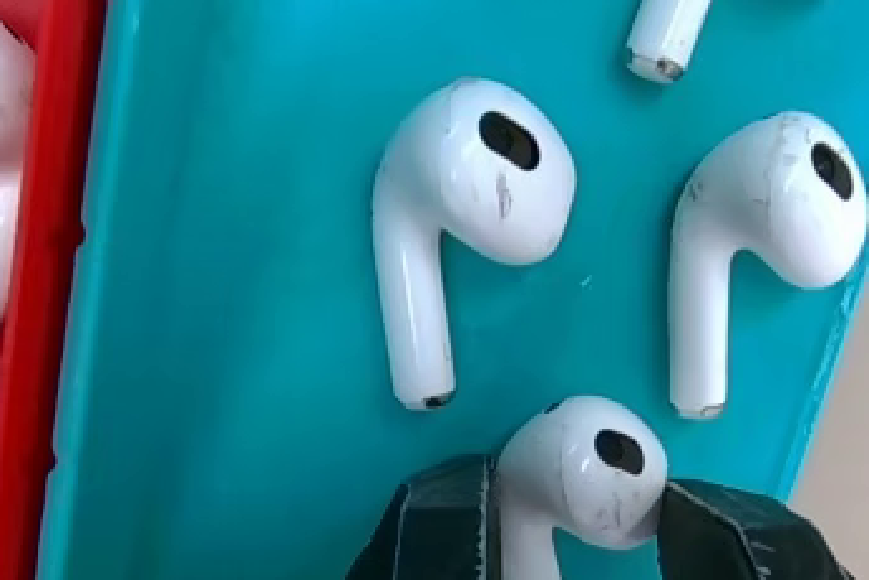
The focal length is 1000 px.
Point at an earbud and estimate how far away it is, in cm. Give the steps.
Pixel: (479, 172)
Edges: (384, 320), (534, 105)
Size in pixels = √((534 − 384)² + (320 − 105)²) = 262 px
Physical size ≈ 2.3 cm
Depth = focal length × physical size ÷ size in pixels = 1000 × 2.3 ÷ 262 = 8.8 cm
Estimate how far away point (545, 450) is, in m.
0.093
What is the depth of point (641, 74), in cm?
9.2
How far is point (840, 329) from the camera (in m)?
0.105
